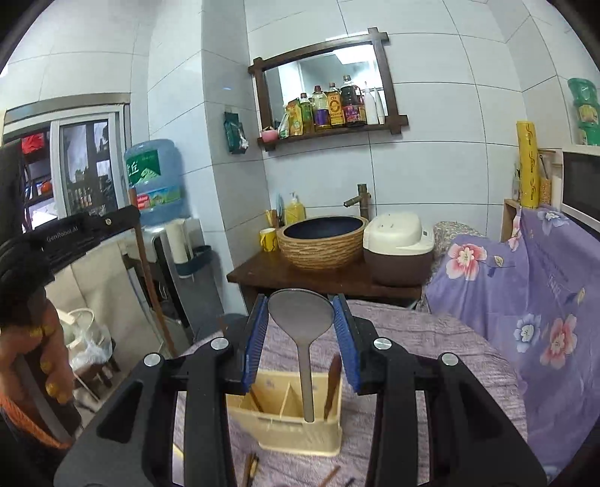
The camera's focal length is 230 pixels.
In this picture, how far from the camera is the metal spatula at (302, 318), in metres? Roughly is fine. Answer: about 0.12 m
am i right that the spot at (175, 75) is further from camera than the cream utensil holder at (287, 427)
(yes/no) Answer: yes
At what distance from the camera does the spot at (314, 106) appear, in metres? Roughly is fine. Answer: about 0.96 m
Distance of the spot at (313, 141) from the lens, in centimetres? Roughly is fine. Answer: about 110 cm
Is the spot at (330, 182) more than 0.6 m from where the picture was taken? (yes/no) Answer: yes
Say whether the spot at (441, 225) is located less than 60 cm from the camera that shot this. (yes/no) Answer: no
